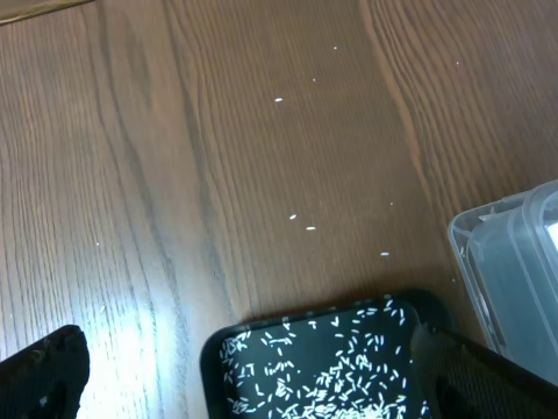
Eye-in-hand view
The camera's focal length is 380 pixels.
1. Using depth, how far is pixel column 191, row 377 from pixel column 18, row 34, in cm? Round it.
39 cm or so.
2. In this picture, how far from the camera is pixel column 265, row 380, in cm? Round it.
That's 31 cm.
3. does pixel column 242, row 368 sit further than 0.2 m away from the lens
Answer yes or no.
yes
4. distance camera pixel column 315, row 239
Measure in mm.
The camera is 337 mm from pixel column 315, row 239.
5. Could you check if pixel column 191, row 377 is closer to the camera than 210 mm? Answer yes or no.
no
